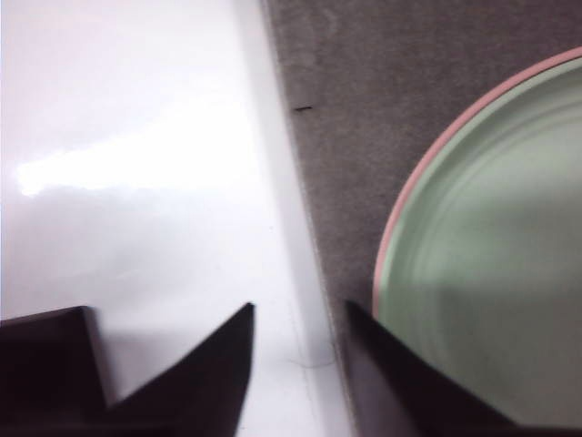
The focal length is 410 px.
To reach the plate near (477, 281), the hand has to go right.
Projected onto the approach axis, the distance from the fingertips to the plate comes to 58 mm.
